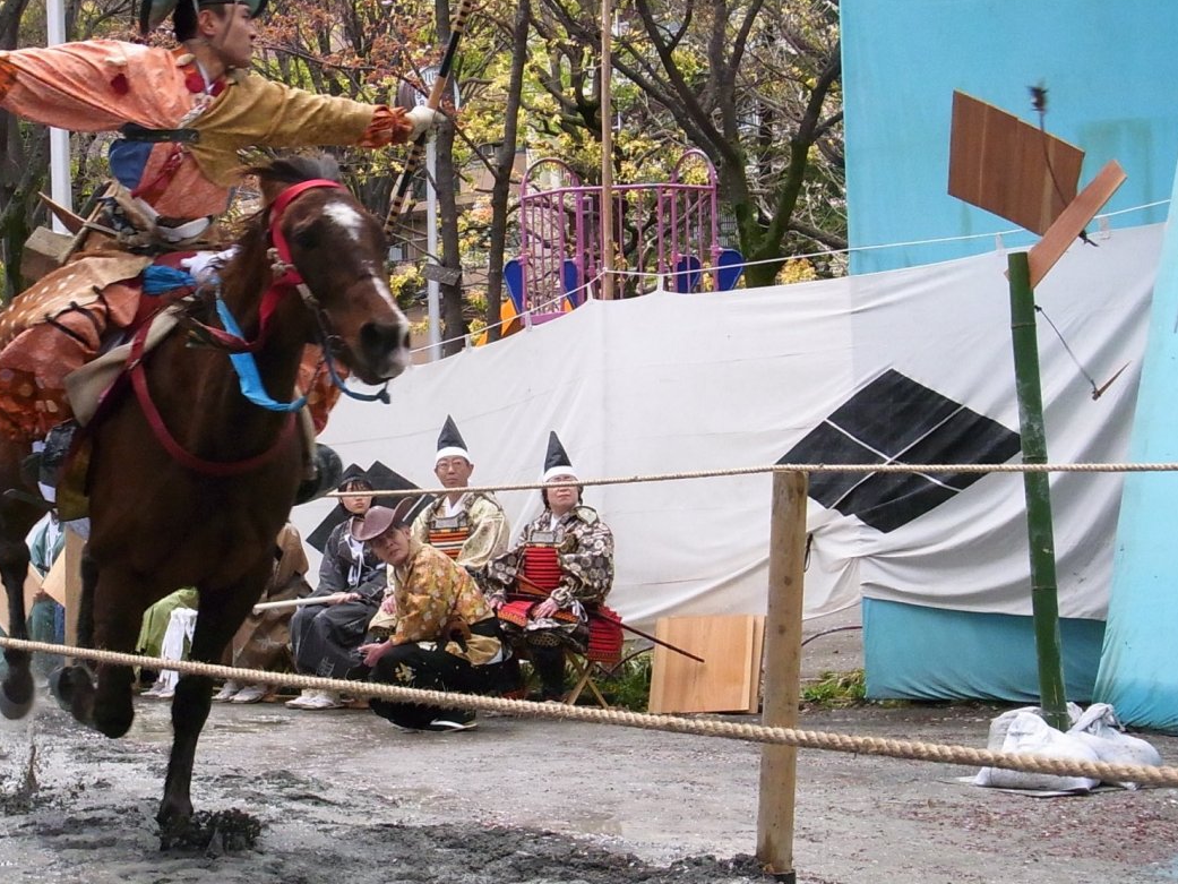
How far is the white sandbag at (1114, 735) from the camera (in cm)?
578.1
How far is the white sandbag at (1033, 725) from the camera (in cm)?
611.7
